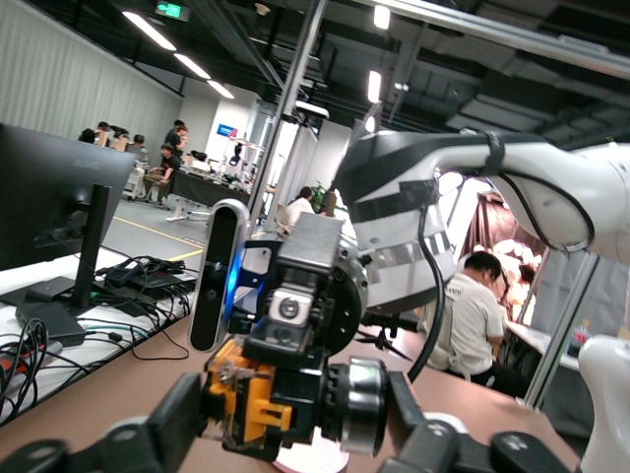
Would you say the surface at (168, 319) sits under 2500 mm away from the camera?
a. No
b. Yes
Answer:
b
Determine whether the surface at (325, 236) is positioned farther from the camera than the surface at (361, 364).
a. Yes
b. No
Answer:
a
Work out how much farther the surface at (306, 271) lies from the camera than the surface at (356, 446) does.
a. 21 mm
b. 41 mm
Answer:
a
